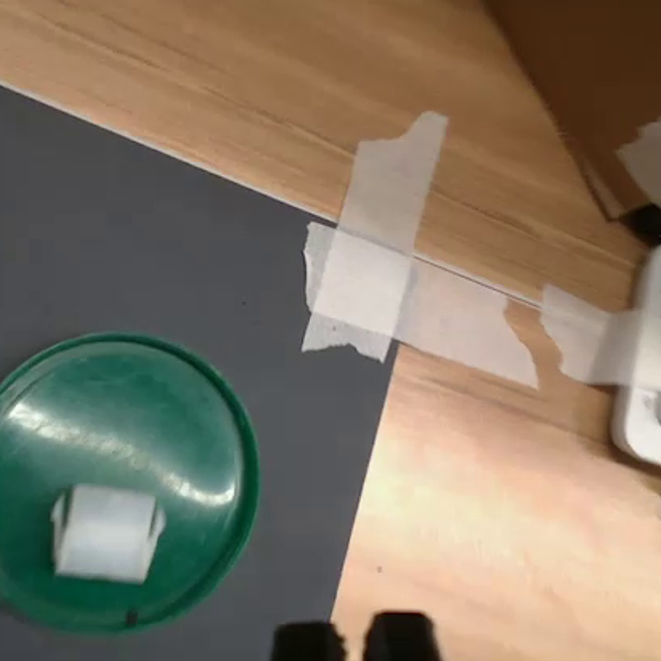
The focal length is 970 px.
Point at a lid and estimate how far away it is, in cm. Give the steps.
Pixel: (108, 478)
Edge pixels: (98, 631), (114, 335)
Apparent size = √((114 − 98)² + (631 − 335)²) = 296 px
Actual size ≈ 8.7 cm
Depth = focal length × actual size / apparent size = 970 × 8.7 / 296 = 28.5 cm
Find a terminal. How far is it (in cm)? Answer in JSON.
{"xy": [101, 530], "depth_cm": 27.5}
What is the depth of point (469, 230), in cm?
36.0
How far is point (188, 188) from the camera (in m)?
0.321
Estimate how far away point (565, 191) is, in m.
0.379
